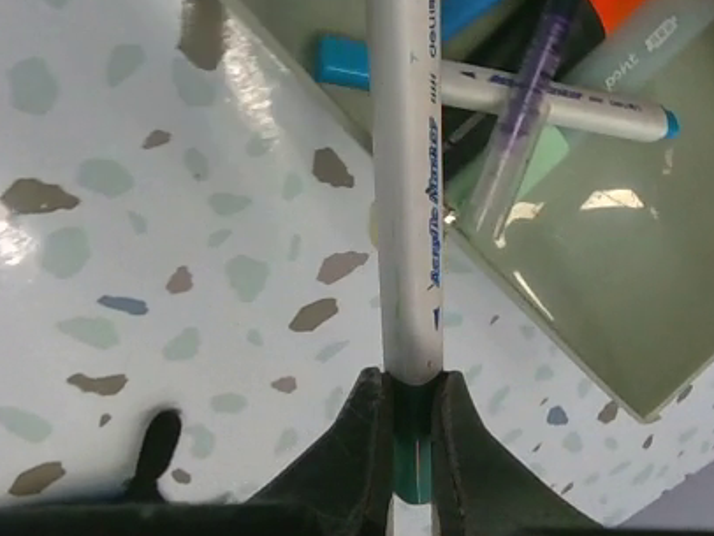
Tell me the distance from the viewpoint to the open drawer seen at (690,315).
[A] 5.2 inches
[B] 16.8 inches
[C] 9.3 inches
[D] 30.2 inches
C
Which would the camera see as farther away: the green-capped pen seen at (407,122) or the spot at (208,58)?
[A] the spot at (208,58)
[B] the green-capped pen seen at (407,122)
A
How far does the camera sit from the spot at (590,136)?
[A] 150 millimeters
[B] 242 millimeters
B
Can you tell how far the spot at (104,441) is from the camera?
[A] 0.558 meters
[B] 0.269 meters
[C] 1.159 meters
B
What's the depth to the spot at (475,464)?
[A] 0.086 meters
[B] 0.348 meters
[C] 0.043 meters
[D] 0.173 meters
A
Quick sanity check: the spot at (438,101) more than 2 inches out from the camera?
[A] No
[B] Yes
B
